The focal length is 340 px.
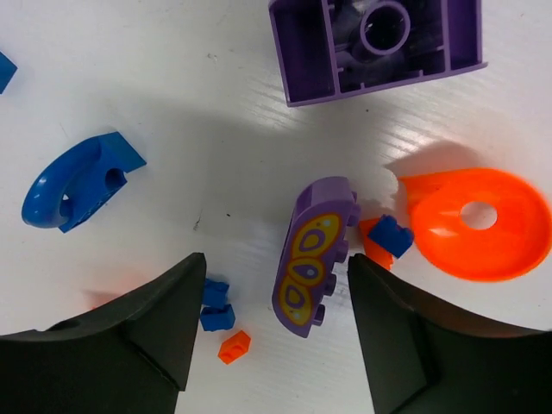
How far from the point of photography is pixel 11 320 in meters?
0.195

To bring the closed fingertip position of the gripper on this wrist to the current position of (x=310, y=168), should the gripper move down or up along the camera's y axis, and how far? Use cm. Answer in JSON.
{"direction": "up", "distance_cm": 4.0}

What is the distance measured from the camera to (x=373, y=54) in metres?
0.095

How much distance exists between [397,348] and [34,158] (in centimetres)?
17.3

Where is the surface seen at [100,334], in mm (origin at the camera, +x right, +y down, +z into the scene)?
(-35, 24, 65)

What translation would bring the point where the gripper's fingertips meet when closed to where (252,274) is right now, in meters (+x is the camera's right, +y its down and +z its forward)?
(-0.012, 0.010, 0.019)

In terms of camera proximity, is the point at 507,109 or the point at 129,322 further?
the point at 507,109

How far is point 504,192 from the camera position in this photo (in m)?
0.138

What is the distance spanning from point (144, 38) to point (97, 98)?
0.034 meters

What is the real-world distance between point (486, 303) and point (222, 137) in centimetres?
14.5

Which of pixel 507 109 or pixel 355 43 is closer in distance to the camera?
pixel 355 43

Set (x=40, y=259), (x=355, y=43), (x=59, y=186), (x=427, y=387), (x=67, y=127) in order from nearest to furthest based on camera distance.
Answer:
(x=427, y=387) < (x=355, y=43) < (x=59, y=186) < (x=67, y=127) < (x=40, y=259)

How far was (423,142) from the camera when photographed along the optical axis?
0.138m

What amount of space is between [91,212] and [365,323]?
0.429 ft

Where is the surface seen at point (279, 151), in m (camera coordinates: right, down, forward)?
(-0.001, -0.026, 0.145)

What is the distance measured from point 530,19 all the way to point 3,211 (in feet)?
0.803

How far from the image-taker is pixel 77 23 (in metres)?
0.135

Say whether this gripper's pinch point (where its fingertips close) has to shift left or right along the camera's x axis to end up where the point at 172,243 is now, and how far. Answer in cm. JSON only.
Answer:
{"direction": "left", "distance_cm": 5.1}

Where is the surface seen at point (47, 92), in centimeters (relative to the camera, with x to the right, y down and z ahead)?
(-10.3, -5.2, 14.6)

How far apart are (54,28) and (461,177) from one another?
0.177 metres

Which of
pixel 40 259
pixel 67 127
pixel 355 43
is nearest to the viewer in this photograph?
pixel 355 43

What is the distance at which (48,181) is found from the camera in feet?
0.407

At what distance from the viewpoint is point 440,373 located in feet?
0.215

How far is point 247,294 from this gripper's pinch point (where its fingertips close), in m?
0.035

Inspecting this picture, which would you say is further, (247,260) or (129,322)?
(247,260)

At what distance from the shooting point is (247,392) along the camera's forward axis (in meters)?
0.196

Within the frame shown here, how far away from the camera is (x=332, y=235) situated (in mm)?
122
